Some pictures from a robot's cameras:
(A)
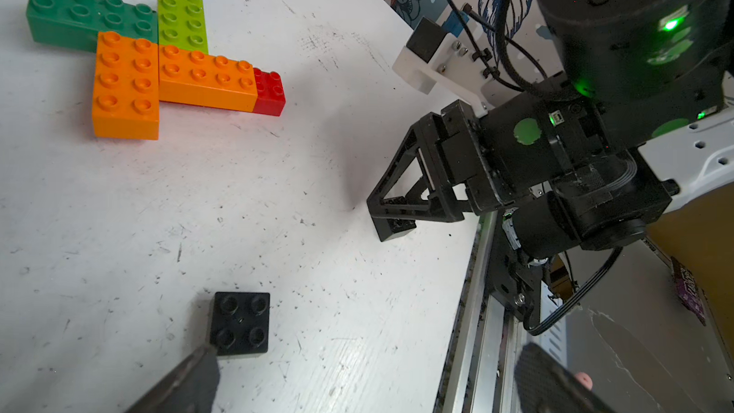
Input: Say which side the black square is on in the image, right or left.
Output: left
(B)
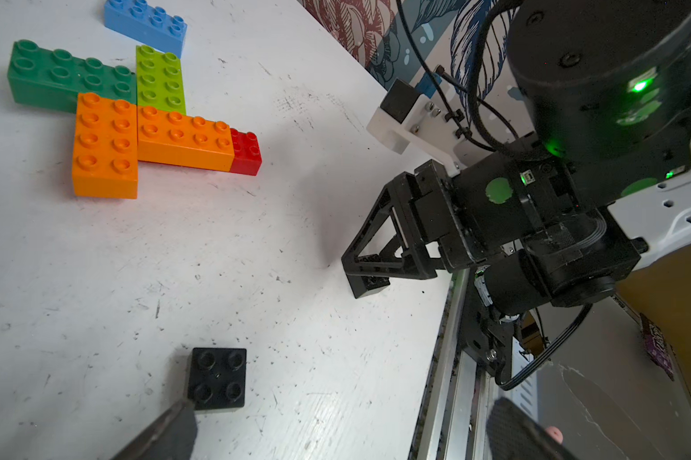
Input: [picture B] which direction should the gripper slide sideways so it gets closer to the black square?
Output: left
